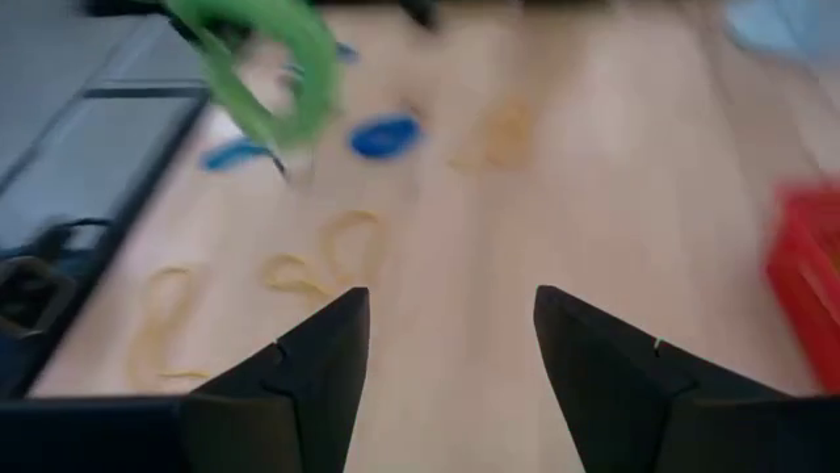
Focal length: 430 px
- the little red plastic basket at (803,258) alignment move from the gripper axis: 0.193 m to the right, then 0.035 m down
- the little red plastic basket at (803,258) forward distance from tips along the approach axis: 0.110 m
